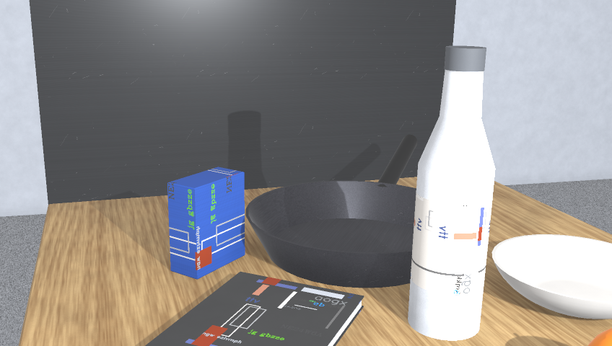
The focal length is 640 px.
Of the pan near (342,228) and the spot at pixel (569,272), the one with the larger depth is the pan near (342,228).
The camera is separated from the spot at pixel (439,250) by 49.6 centimetres.
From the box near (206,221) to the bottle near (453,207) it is 24.6 centimetres.
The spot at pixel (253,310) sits 53.4 centimetres from the camera.
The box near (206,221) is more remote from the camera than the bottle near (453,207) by 12.9 centimetres.
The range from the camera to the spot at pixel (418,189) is 50.7 centimetres.
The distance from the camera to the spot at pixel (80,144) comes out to 94.2 centimetres.
